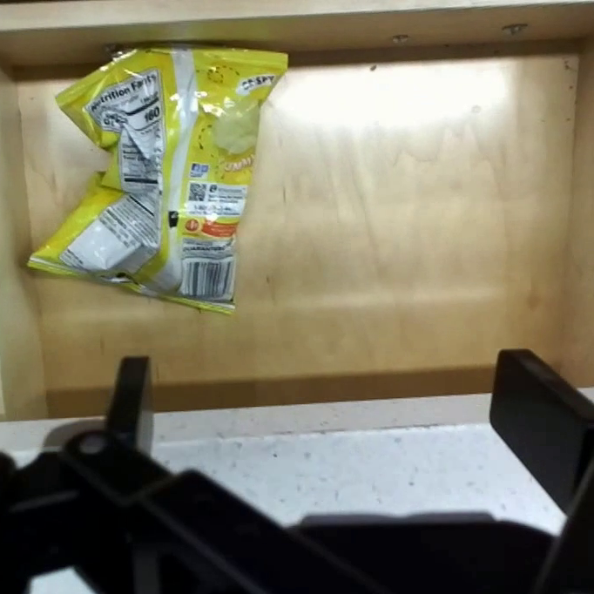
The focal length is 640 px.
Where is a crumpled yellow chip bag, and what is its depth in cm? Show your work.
Position in the image: (181, 183)
Edges: (126, 289), (179, 47)
Size in pixels = sqrt((179 - 126)**2 + (289 - 47)**2) = 248 px
Real size ~ 13.8 cm
Depth = focal length * real size / size in pixels = 640 * 13.8 / 248 = 35.6 cm
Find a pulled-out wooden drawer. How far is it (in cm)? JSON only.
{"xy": [407, 235], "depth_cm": 39.9}
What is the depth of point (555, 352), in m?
0.41
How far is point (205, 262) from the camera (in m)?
0.37
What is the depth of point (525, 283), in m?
0.40
